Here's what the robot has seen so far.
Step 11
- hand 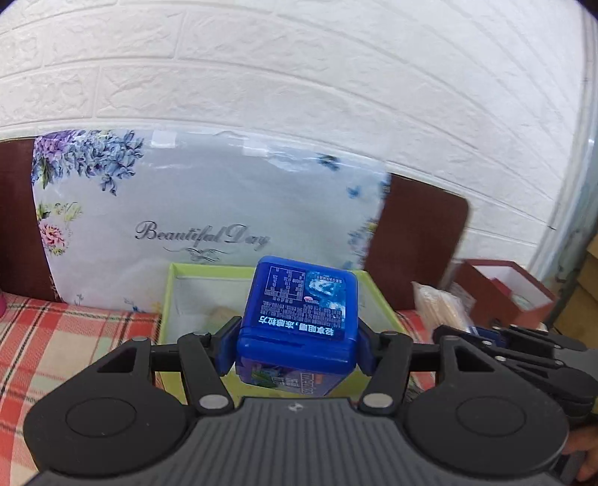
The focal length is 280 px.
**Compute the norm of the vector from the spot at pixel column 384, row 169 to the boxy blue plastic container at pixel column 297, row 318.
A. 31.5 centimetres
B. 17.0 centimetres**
A

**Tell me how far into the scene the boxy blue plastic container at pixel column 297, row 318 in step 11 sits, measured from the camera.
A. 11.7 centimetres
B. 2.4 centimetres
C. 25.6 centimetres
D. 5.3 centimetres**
A

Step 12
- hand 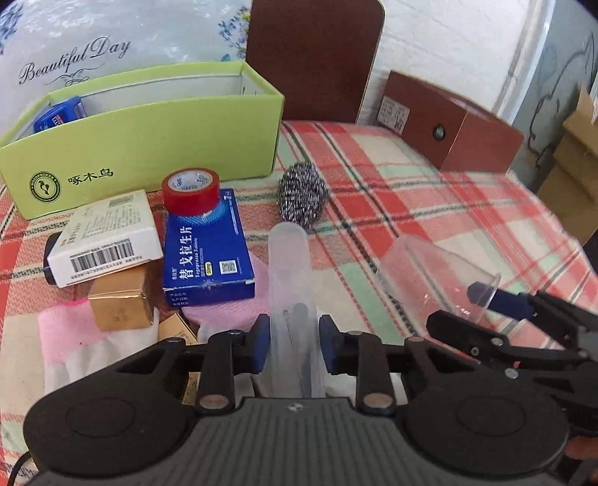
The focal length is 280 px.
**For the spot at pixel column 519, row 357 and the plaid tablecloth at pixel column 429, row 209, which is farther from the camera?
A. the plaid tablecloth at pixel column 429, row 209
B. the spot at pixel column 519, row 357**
A

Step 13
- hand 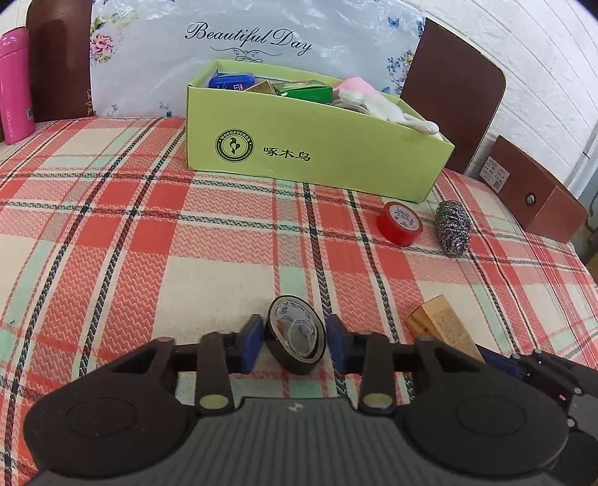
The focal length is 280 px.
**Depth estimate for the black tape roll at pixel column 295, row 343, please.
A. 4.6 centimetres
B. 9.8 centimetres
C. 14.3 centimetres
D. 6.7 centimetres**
C

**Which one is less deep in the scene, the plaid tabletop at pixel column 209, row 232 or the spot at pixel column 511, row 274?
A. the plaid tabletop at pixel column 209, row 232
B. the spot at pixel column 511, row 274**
A

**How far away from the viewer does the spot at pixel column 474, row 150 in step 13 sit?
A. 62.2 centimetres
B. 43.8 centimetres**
B

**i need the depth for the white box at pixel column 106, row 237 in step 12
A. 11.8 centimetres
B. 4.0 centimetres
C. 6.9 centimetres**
A

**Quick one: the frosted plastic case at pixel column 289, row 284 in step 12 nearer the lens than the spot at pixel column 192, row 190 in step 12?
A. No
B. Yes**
B

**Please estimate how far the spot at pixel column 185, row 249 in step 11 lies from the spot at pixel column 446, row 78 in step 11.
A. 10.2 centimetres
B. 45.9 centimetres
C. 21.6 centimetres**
B

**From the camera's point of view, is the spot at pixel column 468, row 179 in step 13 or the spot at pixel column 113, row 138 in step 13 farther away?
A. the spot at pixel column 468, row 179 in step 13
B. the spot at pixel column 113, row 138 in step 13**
A

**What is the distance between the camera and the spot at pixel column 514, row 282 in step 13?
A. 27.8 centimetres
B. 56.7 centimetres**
A

